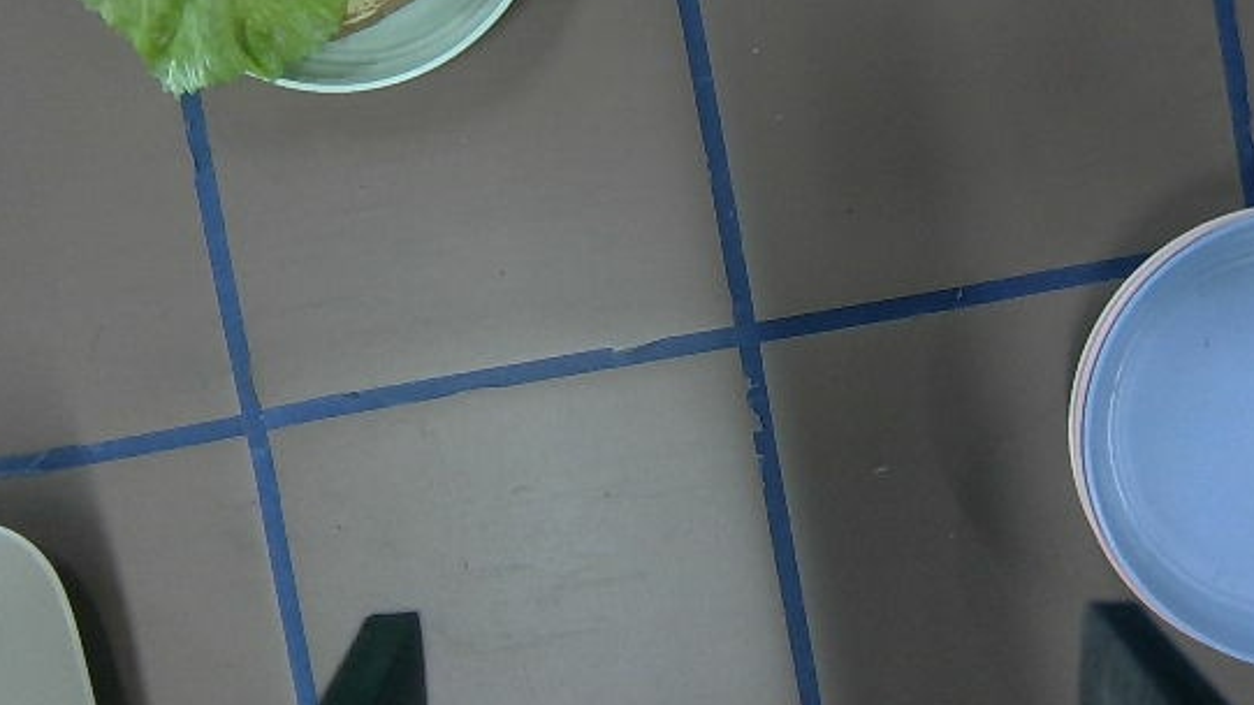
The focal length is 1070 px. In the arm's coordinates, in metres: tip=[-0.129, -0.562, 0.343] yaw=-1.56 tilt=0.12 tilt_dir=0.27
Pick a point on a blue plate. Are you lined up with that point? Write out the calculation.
Blue plate: pixel (1236, 390)
Spot straight below the gripper: (719, 368)
Gap right in the image ≈ 0.239 m
Gap up in the image ≈ -0.013 m
Image right, in the arm's axes = (cos(yaw), sin(yaw)) = (cos(-1.56), sin(-1.56)) = (0.011, -1.000)
Image up, in the arm's axes = (-sin(yaw), cos(yaw)) = (1.000, 0.011)
Move = gap right · image right + gap up · image up = 0.239 · (0.011, -1.000) + (-0.013) · (1.000, 0.011) = (-0.010, -0.239) m
Target = tip + move = (-0.129, -0.562) + (-0.010, -0.239) = (-0.139, -0.801) m
Distance to move = √((-0.010)² + (-0.239)²) = 0.239 m
Lined up (within 0.02 m)? 0.239 ≥ 0.02, so no
